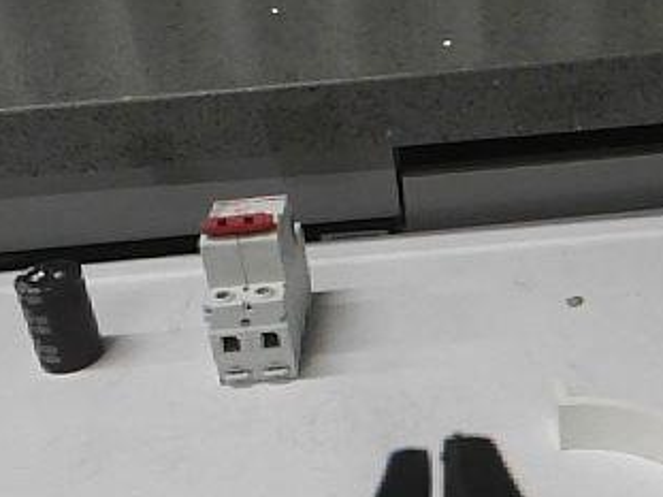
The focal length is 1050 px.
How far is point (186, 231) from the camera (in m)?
0.59
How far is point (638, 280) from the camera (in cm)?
51.6
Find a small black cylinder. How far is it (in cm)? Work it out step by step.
Location: (58, 310)
Endpoints: (42, 263), (78, 370)
Span in the image = sqrt((78 - 42)^2 + (370 - 263)^2) = 113 px
Real span ≈ 5.3 cm
Distance from the camera = focal length * real span / span in the image = 1050 * 5.3 / 113 = 49.2 cm
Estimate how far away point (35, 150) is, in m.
0.55
